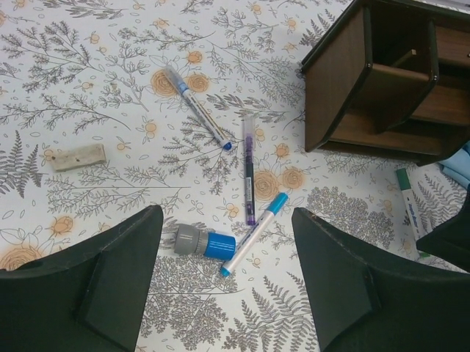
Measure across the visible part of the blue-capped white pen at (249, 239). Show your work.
Physical span ≈ 12.3 cm
Endpoints: (222, 275), (285, 193)
Span in the image = sqrt((285 - 222)^2 + (275 - 193)^2) = 103 px
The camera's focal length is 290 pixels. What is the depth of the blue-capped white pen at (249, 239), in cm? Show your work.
Distance from the camera = focal length * physical span / span in the image = 290 * 12.3 / 103 = 34.6 cm
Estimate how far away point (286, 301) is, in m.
0.336
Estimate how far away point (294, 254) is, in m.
0.351
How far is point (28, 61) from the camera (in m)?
0.343
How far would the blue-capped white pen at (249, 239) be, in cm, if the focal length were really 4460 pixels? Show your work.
Distance from the camera = focal length * physical span / span in the image = 4460 * 12.3 / 103 = 532.6 cm
